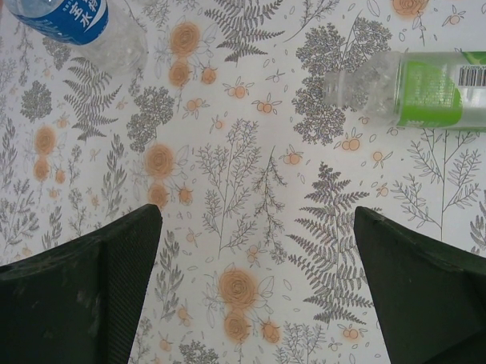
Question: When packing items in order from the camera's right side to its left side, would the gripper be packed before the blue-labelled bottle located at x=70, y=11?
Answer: yes

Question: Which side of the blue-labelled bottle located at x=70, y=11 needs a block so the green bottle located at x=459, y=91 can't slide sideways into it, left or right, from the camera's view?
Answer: right

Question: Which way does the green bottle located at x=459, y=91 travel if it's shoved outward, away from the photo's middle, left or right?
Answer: right

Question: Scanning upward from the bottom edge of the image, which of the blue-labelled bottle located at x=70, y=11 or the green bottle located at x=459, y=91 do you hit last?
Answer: the blue-labelled bottle

